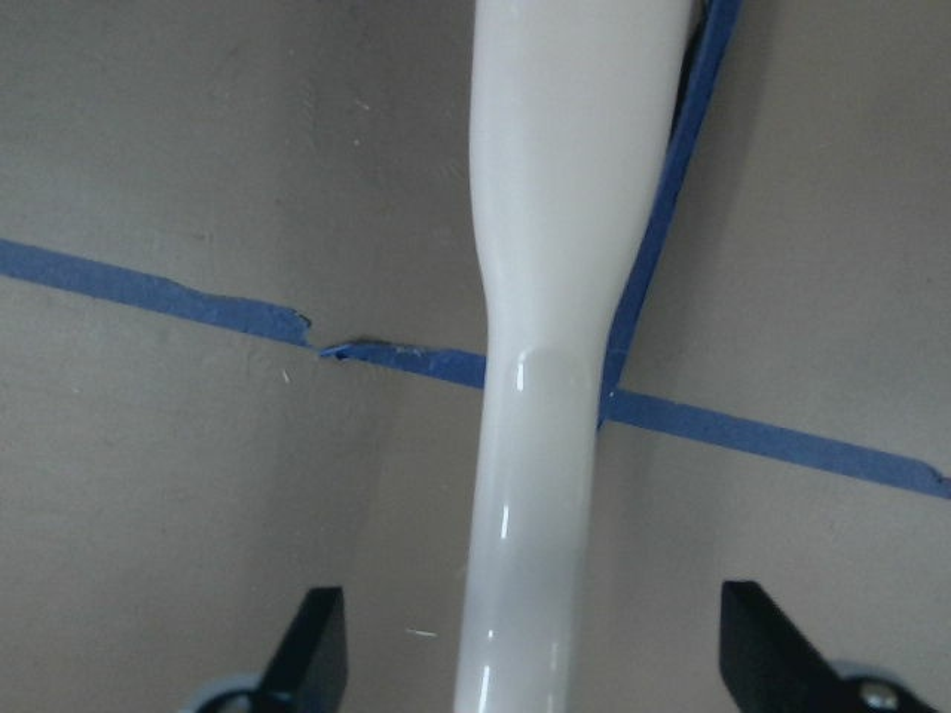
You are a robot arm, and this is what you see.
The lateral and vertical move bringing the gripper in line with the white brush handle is 5 millimeters right and 112 millimeters up.
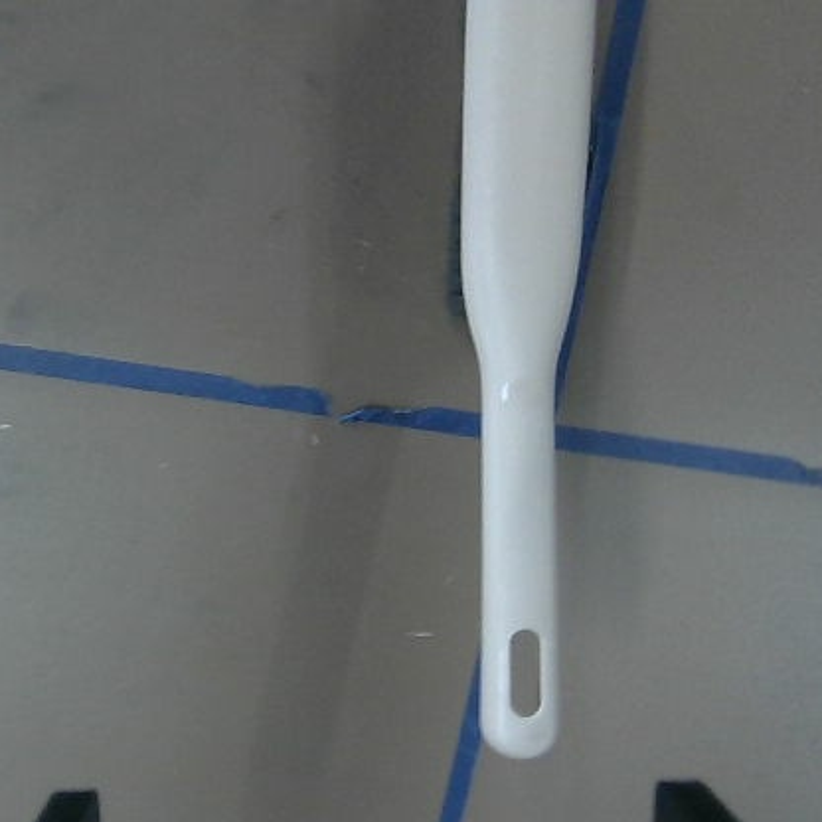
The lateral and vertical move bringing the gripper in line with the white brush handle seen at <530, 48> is 56 millimeters right and 176 millimeters up.
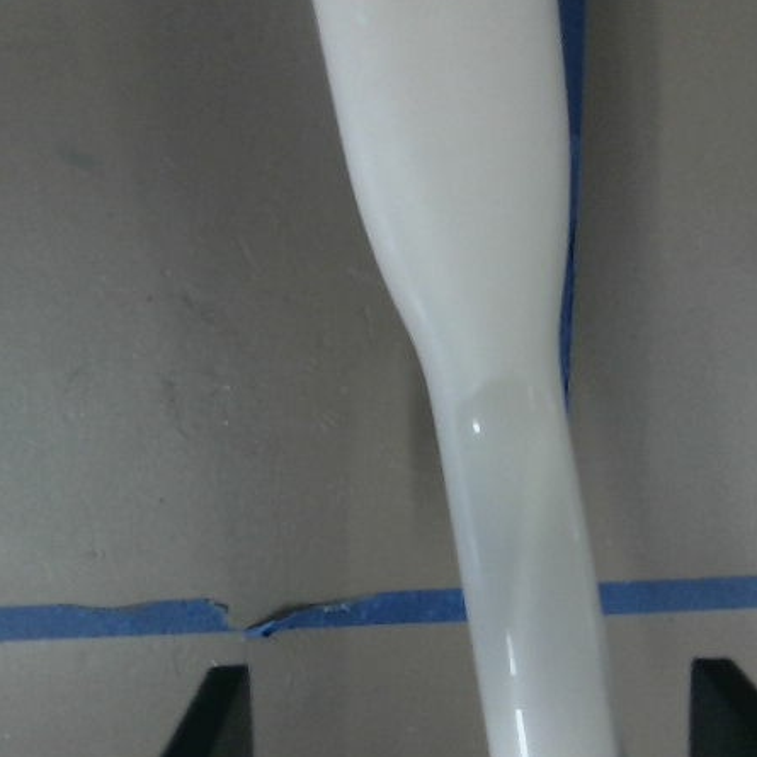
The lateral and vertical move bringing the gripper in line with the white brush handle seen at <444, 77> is 6 millimeters left and 112 millimeters up.
